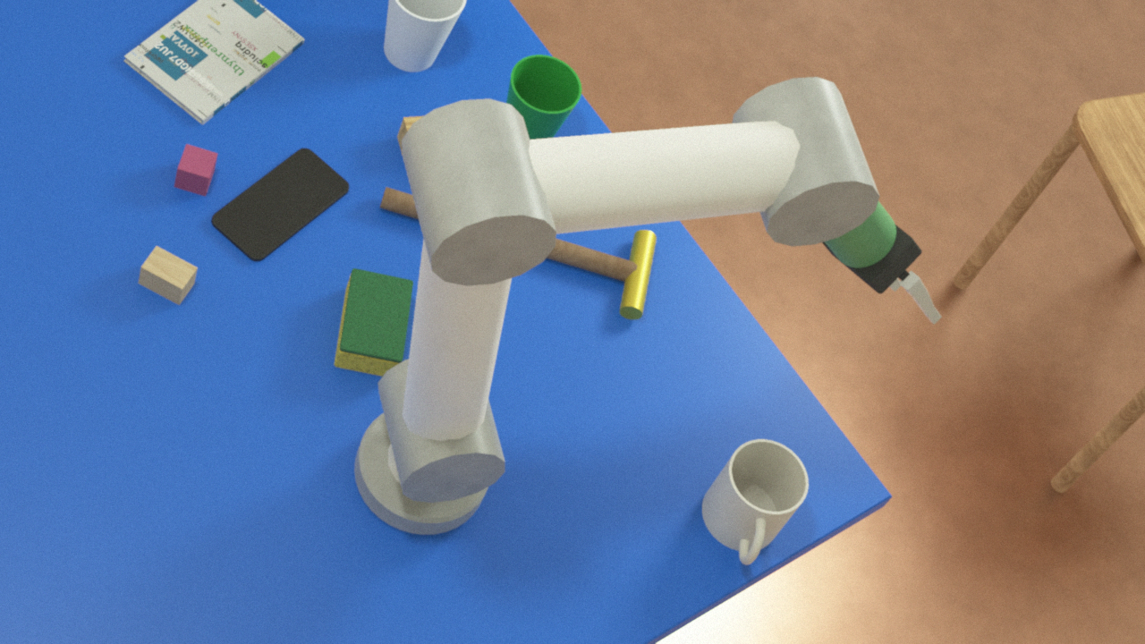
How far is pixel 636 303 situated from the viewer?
2.385m

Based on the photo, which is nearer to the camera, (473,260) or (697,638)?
(473,260)

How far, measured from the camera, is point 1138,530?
3296 mm

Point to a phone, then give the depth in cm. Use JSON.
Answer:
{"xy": [280, 204], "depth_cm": 235.0}

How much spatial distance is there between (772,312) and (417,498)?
1301 mm

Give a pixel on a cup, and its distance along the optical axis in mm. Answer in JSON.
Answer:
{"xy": [543, 93], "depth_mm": 2489}

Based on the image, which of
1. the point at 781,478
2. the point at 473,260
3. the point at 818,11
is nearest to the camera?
the point at 473,260

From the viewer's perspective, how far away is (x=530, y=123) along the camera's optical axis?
7.970ft

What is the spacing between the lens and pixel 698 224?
3382mm

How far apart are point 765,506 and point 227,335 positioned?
24.14 inches

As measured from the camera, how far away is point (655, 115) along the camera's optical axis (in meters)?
3.477

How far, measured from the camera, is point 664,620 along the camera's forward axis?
87.21 inches

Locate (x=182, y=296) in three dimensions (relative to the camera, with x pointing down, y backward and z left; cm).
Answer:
(-2.7, -224.9, 41.6)

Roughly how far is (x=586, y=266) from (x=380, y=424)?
13.40 inches

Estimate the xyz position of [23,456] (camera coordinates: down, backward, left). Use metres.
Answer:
(0.135, -2.121, 0.552)

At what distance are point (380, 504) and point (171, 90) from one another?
565 millimetres

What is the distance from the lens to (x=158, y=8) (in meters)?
2.457

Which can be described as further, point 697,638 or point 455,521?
point 697,638

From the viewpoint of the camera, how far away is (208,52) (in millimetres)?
2432
